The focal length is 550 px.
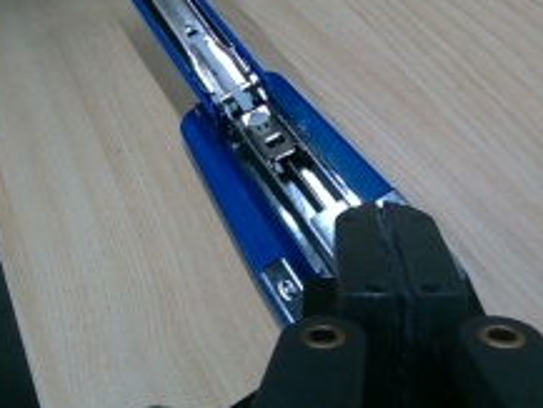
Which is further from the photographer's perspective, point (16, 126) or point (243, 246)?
point (16, 126)

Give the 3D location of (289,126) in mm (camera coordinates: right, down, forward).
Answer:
(6, -26, 186)

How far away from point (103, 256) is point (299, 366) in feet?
0.537

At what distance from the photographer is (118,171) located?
23.5 cm

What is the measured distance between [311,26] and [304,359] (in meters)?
0.217

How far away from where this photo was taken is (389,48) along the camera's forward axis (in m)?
0.237

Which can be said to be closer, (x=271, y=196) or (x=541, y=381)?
(x=541, y=381)

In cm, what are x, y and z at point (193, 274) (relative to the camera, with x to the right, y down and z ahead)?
(-2.7, 2.5, 20.0)

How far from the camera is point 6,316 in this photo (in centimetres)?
30.2

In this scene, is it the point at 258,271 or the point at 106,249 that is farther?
the point at 106,249

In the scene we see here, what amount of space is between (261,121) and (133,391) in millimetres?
98

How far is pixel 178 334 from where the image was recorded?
0.188m

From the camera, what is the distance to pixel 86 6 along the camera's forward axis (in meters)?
0.304

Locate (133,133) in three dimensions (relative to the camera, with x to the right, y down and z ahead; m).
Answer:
(-0.059, -0.030, 0.245)

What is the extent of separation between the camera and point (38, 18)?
1.009ft

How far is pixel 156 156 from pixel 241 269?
0.225 feet

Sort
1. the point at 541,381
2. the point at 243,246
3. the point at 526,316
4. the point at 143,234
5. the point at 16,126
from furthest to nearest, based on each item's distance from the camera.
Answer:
the point at 16,126 > the point at 143,234 > the point at 243,246 > the point at 526,316 > the point at 541,381

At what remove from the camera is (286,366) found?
63 mm

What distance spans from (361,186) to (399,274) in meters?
0.108

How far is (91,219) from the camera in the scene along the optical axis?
0.224m

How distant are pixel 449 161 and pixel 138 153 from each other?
12.8 centimetres

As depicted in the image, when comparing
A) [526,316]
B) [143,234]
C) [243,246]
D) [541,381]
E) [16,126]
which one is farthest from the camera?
[16,126]

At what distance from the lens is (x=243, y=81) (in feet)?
0.656
